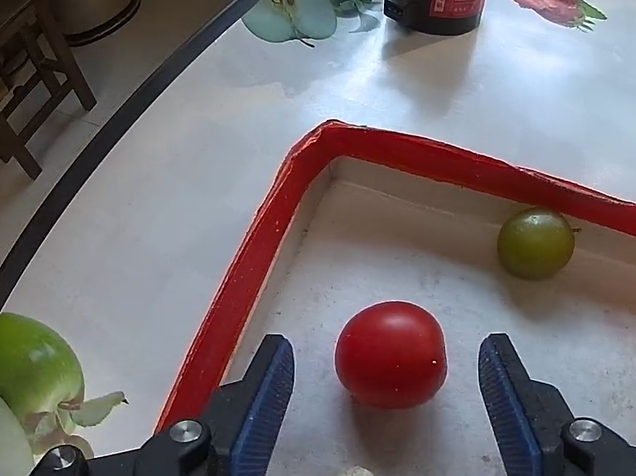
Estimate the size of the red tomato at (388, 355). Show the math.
Real size: about 3.1 cm
Edges: (334, 361), (444, 350)
Size in pixels = sqrt((444 - 334)^2 + (361 - 350)^2) = 111 px
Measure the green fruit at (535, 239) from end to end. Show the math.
Real size: about 2.6 cm
Edges: (535, 207), (535, 279)
Size in pixels = 279 - 207 = 72 px
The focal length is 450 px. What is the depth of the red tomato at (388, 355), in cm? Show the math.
Distance from the camera = focal length * real size / size in pixels = 450 * 3.1 / 111 = 12.6 cm
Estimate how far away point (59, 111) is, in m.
1.201
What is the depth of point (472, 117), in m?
0.207
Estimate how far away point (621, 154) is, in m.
0.202
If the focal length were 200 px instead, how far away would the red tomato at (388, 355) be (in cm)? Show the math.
Distance from the camera = focal length * real size / size in pixels = 200 * 3.1 / 111 = 5.6 cm
